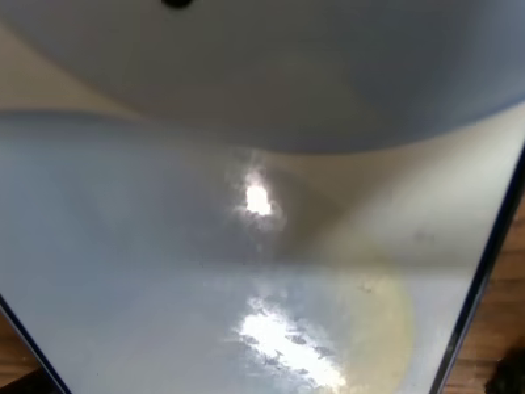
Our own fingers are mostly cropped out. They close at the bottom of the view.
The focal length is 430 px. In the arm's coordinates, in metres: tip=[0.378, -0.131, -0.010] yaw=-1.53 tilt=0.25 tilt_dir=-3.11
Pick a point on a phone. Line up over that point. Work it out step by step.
Phone: at (215, 176)
Where the gripper would land: (263, 388)
Gap right in the picture ~ -0.006 m
Gap up in the picture ~ 0.061 m
Picture right, in the arm's axes = (cos(yaw), sin(yaw)) = (cos(-1.53), sin(-1.53)) = (0.041, -0.999)
Picture up, in the arm's axes = (-sin(yaw), cos(yaw)) = (0.999, 0.041)
Move = gap right * picture right + gap up * picture up = -0.006 * (0.041, -0.999) + 0.061 * (0.999, 0.041) = (0.061, 0.008) m
New position = tip + move = (0.378, -0.131) + (0.061, 0.008) = (0.439, -0.123) m
Distance to move = sqrt(0.061**2 + 0.008**2) = 0.062 m
Already lined up (within 0.02 m)? 0.062 >= 0.02, so no
